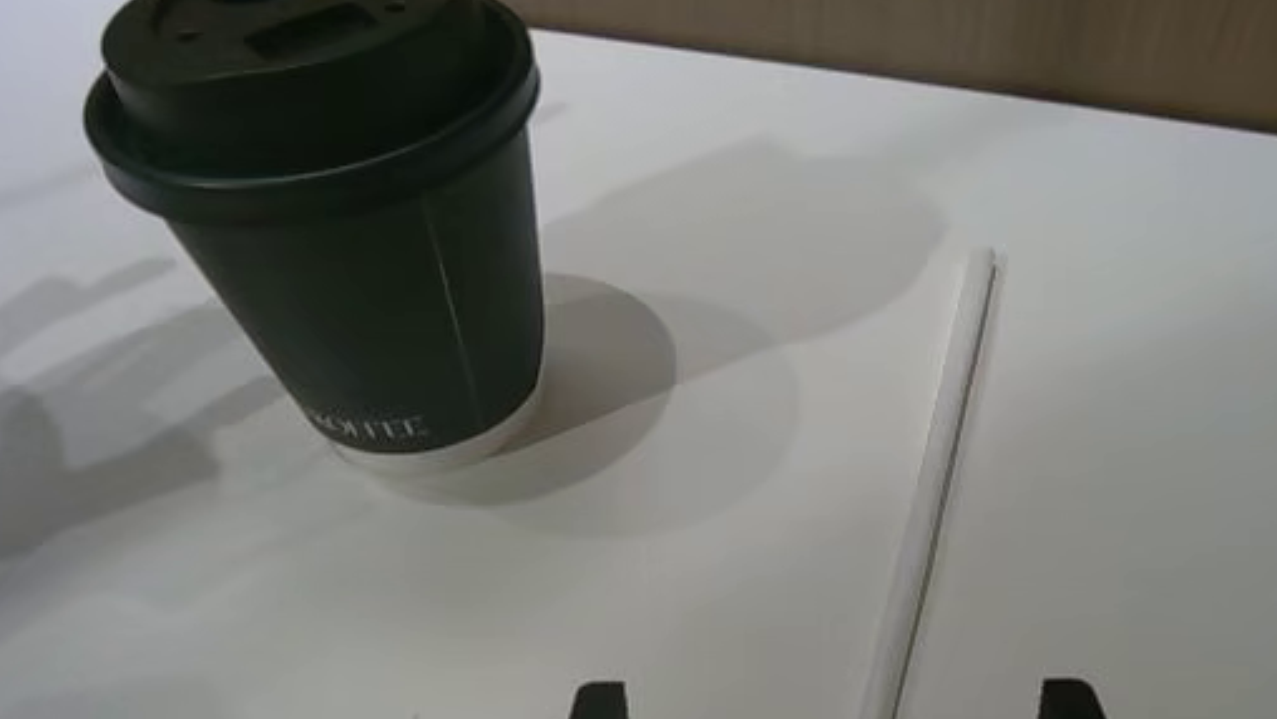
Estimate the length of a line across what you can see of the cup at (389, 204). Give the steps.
Actual span ≈ 7.6 cm
Edges: (146, 210), (530, 202)
Span in pixels = √((530 − 146)² + (210 − 202)²) = 384 px
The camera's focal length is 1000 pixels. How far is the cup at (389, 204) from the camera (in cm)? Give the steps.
Depth = focal length × actual span / span in pixels = 1000 × 7.6 / 384 = 19.8 cm
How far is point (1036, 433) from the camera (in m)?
0.269
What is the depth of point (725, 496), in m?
0.259
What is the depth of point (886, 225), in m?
0.333
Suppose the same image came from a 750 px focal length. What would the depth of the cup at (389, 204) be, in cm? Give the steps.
Depth = focal length × actual span / span in pixels = 750 × 7.6 / 384 = 14.8 cm
